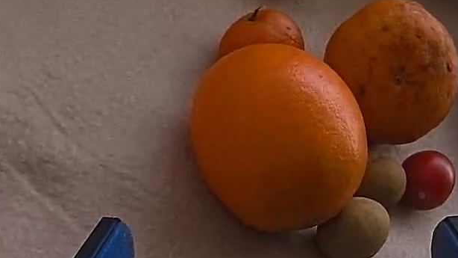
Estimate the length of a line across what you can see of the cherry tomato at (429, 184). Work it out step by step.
Real size: about 3.1 cm
Opposite edges: (429, 149), (429, 210)
Size in the image = 210 - 149 = 61 px
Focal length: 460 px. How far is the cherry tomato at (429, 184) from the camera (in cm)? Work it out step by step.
Depth = focal length * real size / size in the image = 460 * 3.1 / 61 = 23.4 cm
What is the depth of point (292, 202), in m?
0.152
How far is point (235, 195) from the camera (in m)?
0.154
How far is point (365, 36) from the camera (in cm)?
21.8
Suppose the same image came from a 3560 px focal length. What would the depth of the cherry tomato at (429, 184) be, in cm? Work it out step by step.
Depth = focal length * real size / size in the image = 3560 * 3.1 / 61 = 180.9 cm
